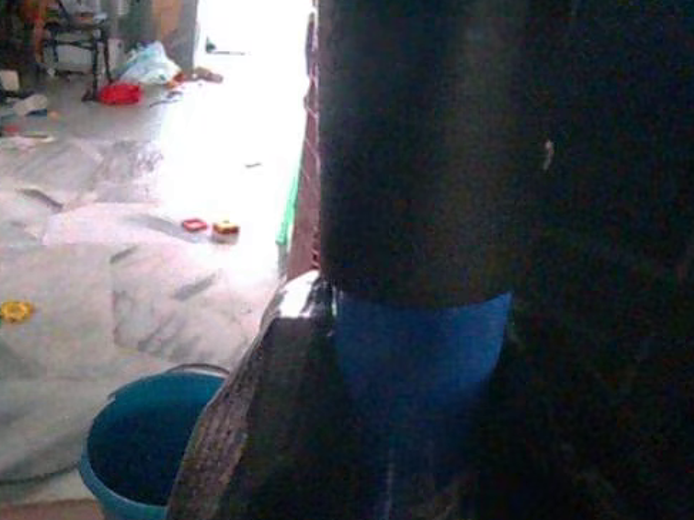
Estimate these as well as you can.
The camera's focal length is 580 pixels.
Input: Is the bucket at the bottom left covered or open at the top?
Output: The bucket is open at the top, with no lid on it.
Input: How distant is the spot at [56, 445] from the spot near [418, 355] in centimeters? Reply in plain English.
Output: 118.8 cm or so.
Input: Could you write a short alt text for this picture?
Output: A dark cylinder with a blue lower part looms in front of a bright, cluttered marble-look floor.
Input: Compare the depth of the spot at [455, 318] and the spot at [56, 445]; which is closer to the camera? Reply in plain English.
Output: The spot at [455, 318].
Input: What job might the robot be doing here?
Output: Unclear, possibly handling a dark cylindrical object
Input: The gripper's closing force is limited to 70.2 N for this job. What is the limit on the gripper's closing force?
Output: 70.2 N
